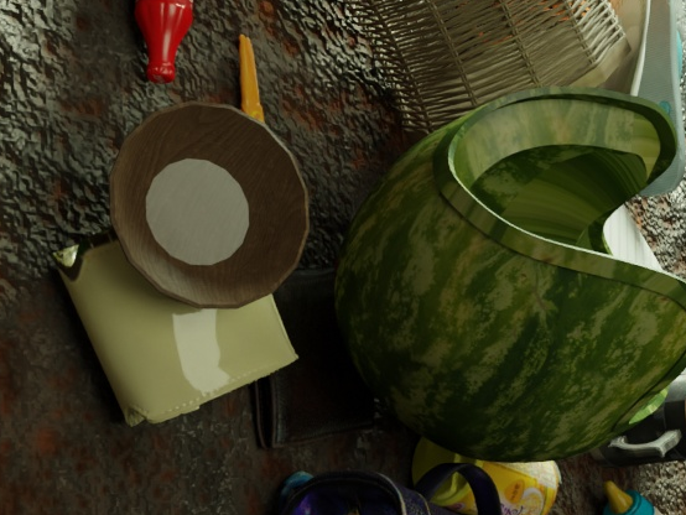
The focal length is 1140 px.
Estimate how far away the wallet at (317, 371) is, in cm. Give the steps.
Opposite edges: (313, 269), (313, 439)
Physical size ≈ 11.8 cm
Apparent size = 439 - 269 = 170 px
Distance = focal length · physical size / apparent size = 1140 · 11.8 / 170 = 79.1 cm
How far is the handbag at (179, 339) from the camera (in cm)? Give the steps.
Opposite edges: (102, 236), (184, 415)
Physical size ≈ 11.8 cm
Apparent size = √((184 - 102)² + (415 - 236)²) = 197 px
Distance = focal length · physical size / apparent size = 1140 · 11.8 / 197 = 68.3 cm
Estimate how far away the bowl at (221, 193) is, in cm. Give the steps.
Opposite edges: (213, 103), (213, 309)
Physical size ≈ 11.6 cm
Apparent size = 309 - 103 = 206 px
Distance = focal length · physical size / apparent size = 1140 · 11.6 / 206 = 64.2 cm
